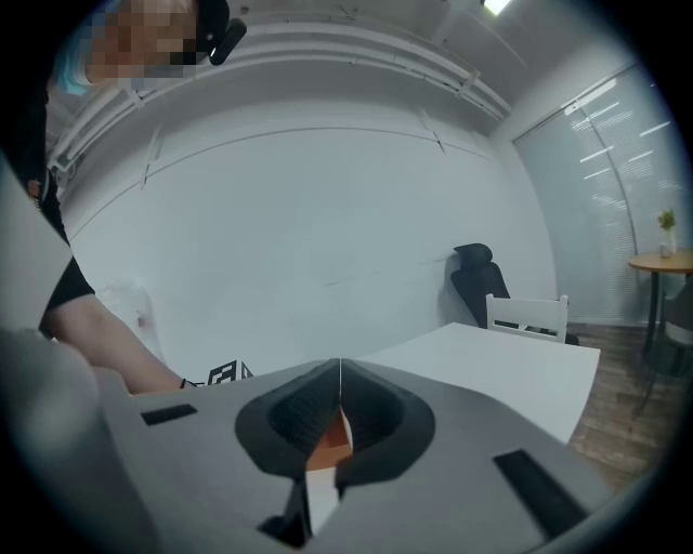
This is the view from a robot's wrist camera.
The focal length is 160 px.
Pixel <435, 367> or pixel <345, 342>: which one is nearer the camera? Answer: pixel <435, 367>
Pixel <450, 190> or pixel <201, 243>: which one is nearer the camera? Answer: pixel <201, 243>
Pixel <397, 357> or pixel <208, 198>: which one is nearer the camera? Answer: pixel <397, 357>
